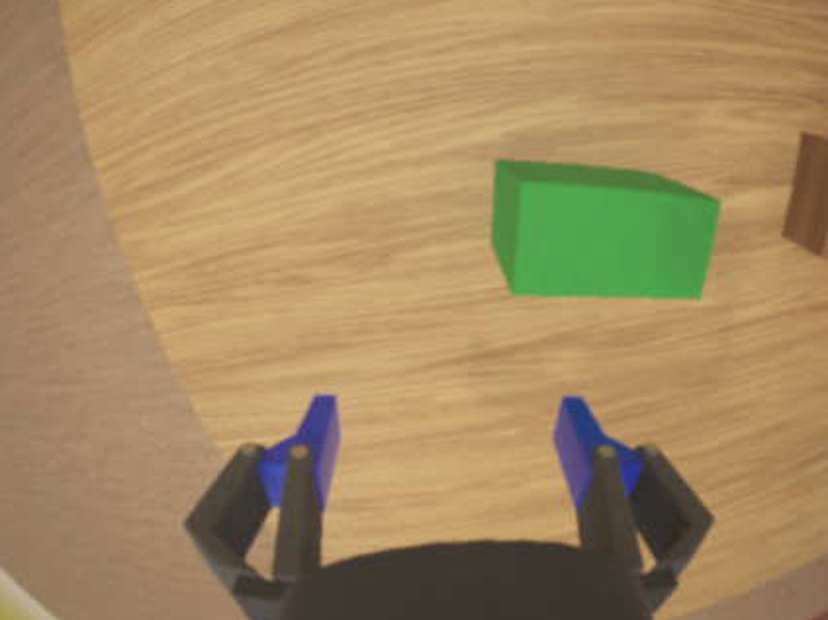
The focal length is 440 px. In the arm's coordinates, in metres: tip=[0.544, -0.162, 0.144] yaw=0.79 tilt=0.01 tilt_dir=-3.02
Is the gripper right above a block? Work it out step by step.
Block: pixel (599, 231)
Spot straight below the gripper: (442, 294)
Gap right in the image ≈ 0.055 m
Gap up in the image ≈ 0.057 m
Image right, in the arm's axes = (cos(yaw), sin(yaw)) = (cos(0.79), sin(0.79)) = (0.704, 0.710)
Image up, in the arm's axes = (-sin(yaw), cos(yaw)) = (-0.710, 0.704)
Move = gap right * image right + gap up * image up = 0.055 * (0.704, 0.710) + 0.057 * (-0.710, 0.704) = (-0.002, 0.079) m
Goal = tip + move = (0.544, -0.162) + (-0.002, 0.079) = (0.542, -0.083) m
Distance to move = sqrt((-0.002)^2 + 0.079^2) = 0.079 m
Lined up (within 0.02 m)? 0.079 >= 0.02, so no
